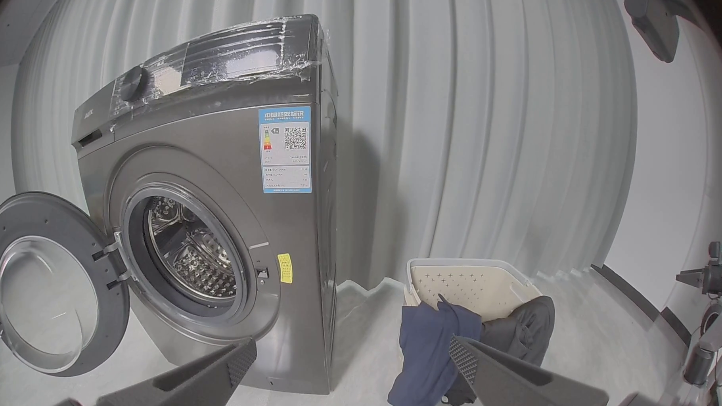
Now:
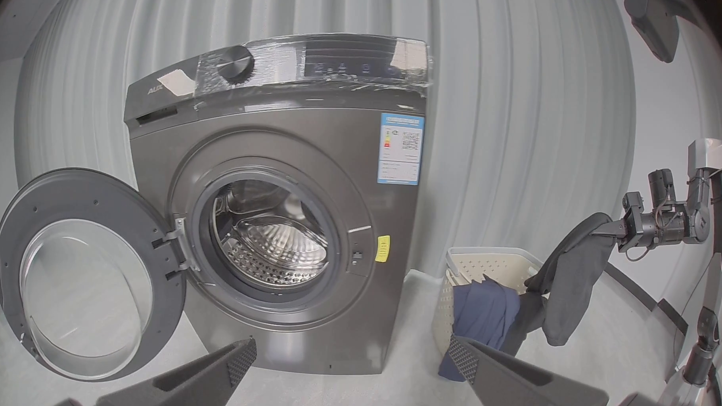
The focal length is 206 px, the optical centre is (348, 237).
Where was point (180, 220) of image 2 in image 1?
[117, 234]
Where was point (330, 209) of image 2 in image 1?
[226, 223]
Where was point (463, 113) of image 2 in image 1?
[434, 107]
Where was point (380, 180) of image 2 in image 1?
[266, 189]
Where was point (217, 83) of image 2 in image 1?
[123, 105]
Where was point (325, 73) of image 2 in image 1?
[198, 77]
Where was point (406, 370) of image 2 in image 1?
[358, 392]
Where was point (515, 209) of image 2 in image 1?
[500, 212]
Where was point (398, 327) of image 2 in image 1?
[359, 342]
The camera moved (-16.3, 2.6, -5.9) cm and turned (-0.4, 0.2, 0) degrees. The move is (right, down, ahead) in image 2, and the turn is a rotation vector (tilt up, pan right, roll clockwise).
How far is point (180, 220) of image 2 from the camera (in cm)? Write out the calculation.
In image 1: (117, 234)
Lens distortion: too large to triangulate
Depth by eye ≈ 36.4 cm
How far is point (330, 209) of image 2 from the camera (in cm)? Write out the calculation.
In image 1: (226, 223)
Lens distortion: too large to triangulate
Depth by eye ≈ 35.5 cm
